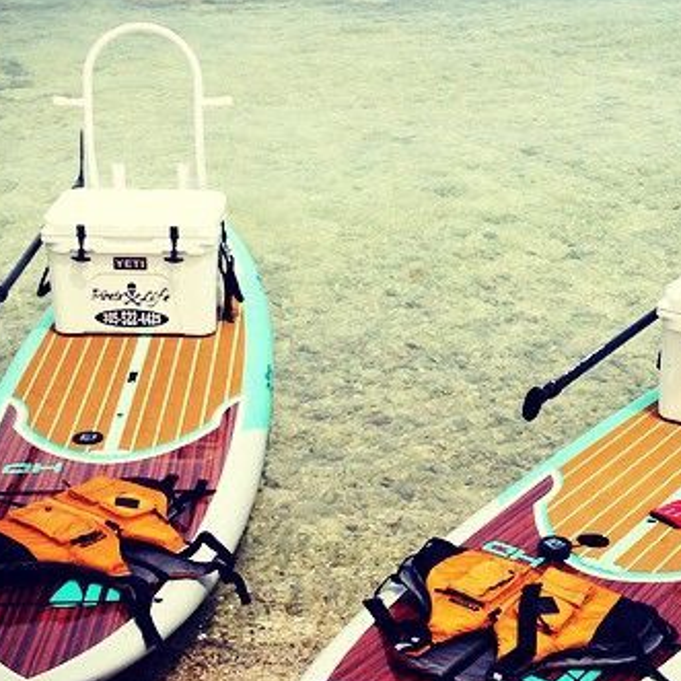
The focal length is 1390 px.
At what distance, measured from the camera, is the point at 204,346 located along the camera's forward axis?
7560 mm

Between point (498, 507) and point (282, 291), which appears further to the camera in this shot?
point (282, 291)

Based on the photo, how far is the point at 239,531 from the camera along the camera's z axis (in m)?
6.14

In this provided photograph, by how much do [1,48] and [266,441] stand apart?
35.3 ft

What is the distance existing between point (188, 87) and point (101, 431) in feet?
28.3

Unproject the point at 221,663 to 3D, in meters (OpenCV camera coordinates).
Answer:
(-0.49, 1.34, 5.83)

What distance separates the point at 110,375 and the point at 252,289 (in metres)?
1.29

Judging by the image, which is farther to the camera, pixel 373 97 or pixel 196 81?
pixel 373 97

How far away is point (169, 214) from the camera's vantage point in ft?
24.4

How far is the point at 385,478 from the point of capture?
730 cm

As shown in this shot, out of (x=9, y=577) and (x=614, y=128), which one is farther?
(x=614, y=128)

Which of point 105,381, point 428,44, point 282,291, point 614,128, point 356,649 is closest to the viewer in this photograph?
point 356,649

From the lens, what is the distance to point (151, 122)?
13509 millimetres

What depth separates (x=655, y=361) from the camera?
335 inches

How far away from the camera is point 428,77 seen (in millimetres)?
14974

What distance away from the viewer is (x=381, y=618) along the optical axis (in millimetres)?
5204

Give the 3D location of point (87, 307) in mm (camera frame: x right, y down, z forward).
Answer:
(-1365, -180, 7609)

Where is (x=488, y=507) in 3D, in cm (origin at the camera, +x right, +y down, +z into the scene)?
(65, 73, 611)

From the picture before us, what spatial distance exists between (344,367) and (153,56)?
8545 millimetres

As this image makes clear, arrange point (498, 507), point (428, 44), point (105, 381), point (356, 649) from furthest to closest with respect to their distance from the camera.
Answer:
point (428, 44) > point (105, 381) > point (498, 507) > point (356, 649)

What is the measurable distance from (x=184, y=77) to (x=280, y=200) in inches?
172

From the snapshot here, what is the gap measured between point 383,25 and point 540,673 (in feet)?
44.2

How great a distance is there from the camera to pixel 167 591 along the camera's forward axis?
5.56 metres
